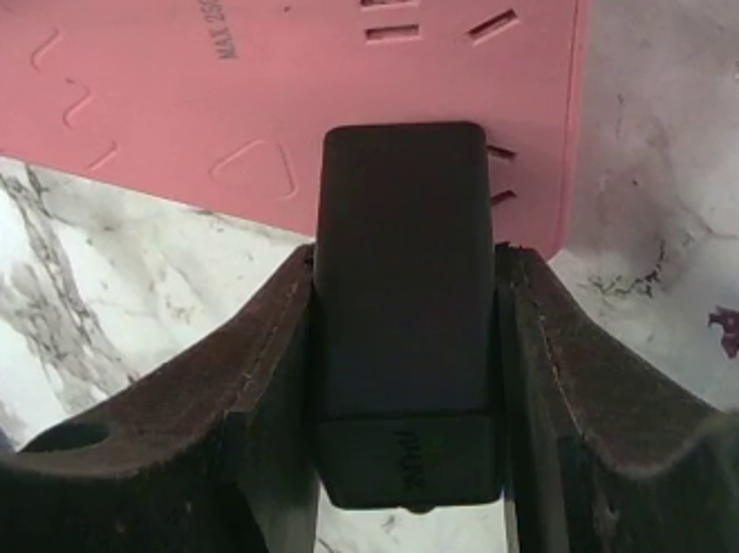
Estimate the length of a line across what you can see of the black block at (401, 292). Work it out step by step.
Physical size: about 5.5 cm
Endpoints: (395, 126), (410, 509)
Apparent size = sqrt((410 - 395)^2 + (509 - 126)^2) = 383 px
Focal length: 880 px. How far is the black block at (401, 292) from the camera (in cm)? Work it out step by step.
Depth = focal length * physical size / apparent size = 880 * 5.5 / 383 = 12.6 cm
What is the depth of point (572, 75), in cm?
12.9
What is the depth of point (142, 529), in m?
0.059
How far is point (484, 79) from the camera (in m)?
0.128
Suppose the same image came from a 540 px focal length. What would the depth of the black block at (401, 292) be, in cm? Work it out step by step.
Depth = focal length * physical size / apparent size = 540 * 5.5 / 383 = 7.8 cm
